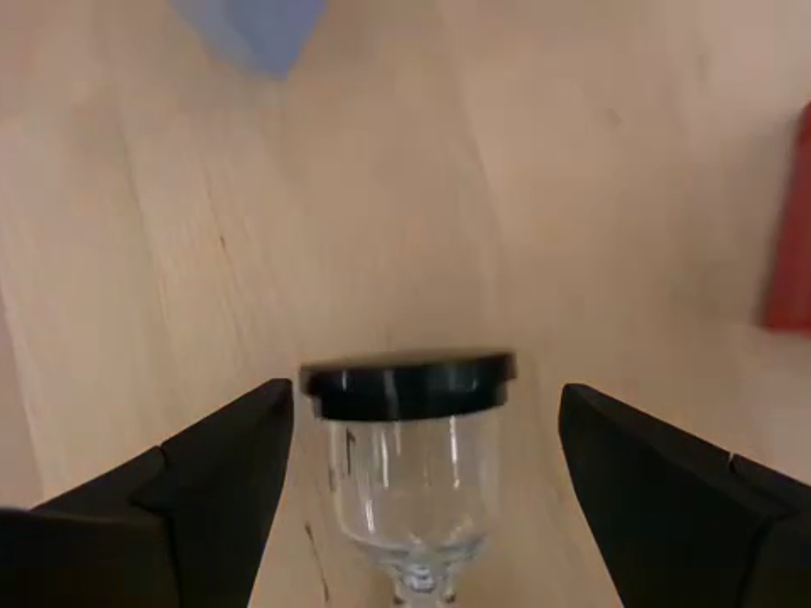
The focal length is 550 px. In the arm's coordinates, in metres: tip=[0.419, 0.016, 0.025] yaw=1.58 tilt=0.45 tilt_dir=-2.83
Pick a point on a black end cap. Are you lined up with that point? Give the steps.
Black end cap: at (409, 387)
Spot straight below the gripper: (423, 404)
Gap right in the picture ≈ -0.001 m
Gap up in the picture ≈ 0.004 m
Picture right, in the arm's axes = (cos(yaw), sin(yaw)) = (cos(1.58), sin(1.58)) = (-0.009, 1.000)
Picture up, in the arm's axes = (-sin(yaw), cos(yaw)) = (-1.000, -0.009)
Move = gap right × picture right + gap up × picture up = -0.001 × (-0.009, 1.000) + 0.004 × (-1.000, -0.009) = (-0.004, -0.001) m
Target = tip + move = (0.419, 0.016) + (-0.004, -0.001) = (0.415, 0.015) m
Distance to move = √((-0.004)² + (-0.001)²) = 0.004 m
Lined up (within 0.02 m)? 0.004 < 0.02, so yes
